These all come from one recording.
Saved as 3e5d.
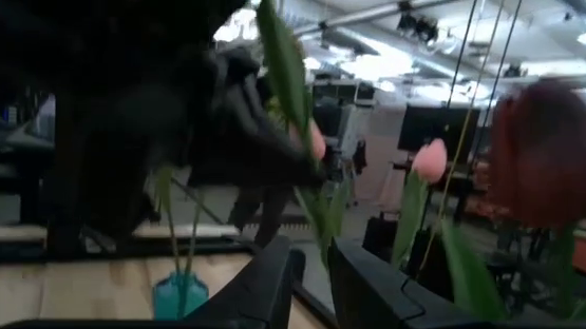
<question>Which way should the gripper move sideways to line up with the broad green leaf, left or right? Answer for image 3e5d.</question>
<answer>right</answer>
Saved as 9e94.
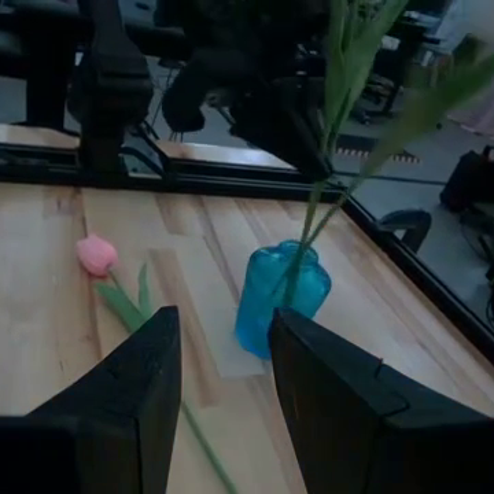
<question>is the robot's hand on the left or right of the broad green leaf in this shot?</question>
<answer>right</answer>
